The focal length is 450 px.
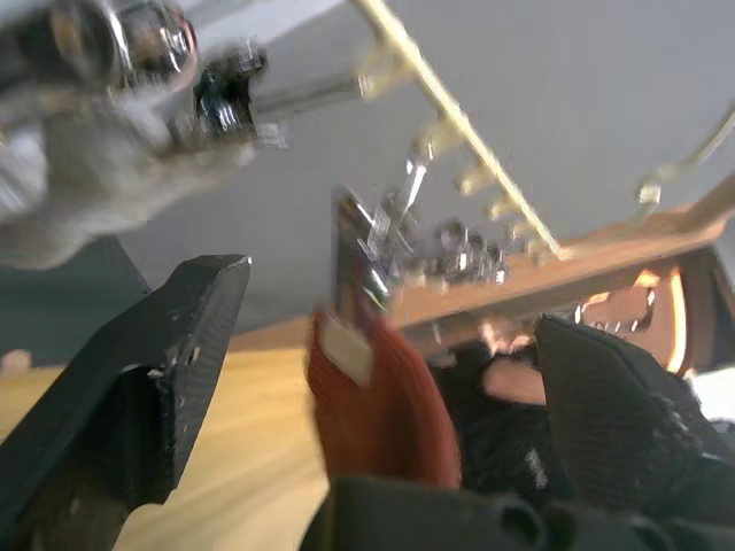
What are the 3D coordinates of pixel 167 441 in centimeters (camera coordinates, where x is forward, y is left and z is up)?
(6.4, 2.8, -2.3)

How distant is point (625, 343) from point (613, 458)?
0.023 meters

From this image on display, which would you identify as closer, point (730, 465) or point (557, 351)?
point (730, 465)

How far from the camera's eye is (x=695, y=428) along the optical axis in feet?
0.202

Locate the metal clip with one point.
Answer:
[364,247]

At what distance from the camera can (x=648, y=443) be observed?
0.213 ft

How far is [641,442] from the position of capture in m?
0.066

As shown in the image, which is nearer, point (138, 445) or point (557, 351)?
point (138, 445)

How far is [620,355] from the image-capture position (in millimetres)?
77

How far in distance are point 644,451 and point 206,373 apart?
68mm

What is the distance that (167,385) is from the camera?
2.37 inches

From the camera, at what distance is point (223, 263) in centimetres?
8.5

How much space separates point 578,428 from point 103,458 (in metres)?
0.077

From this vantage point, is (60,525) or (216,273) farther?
(216,273)

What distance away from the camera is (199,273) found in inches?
3.11

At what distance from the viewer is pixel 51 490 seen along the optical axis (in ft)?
0.159

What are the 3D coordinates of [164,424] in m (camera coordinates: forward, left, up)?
(0.063, 0.028, -0.021)

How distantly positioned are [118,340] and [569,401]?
80mm
